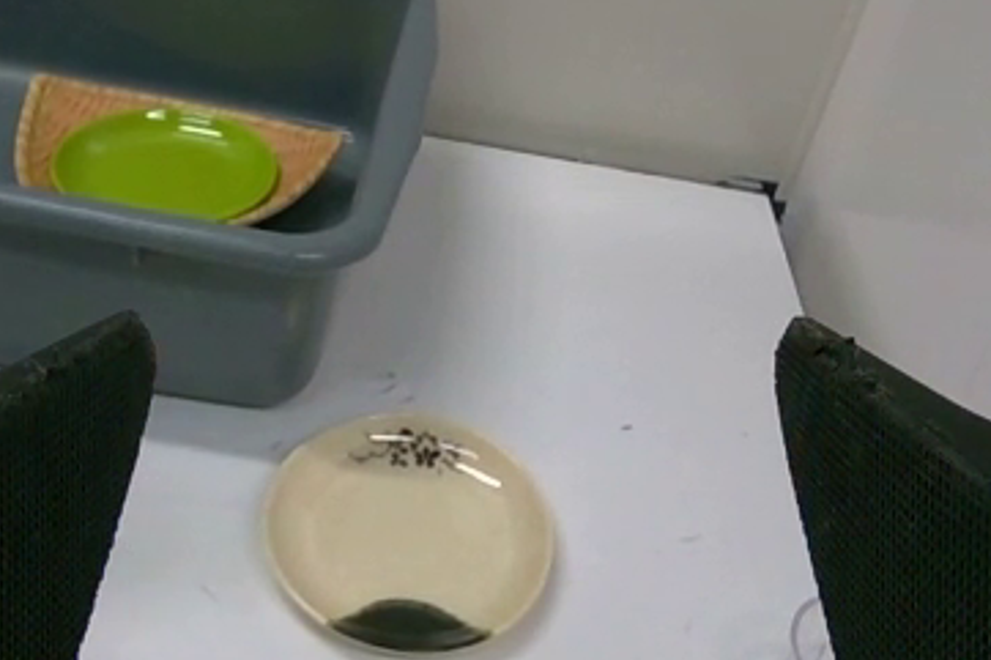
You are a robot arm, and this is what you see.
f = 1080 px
- remaining fingertip advance to the plate at (409, 535): 14.7 cm.
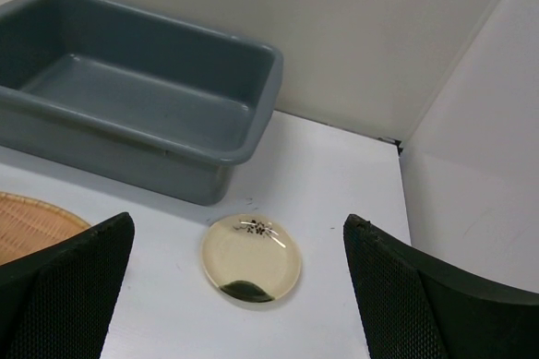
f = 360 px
- remaining fingertip advance to the plate at (250, 256): 17.7 cm.
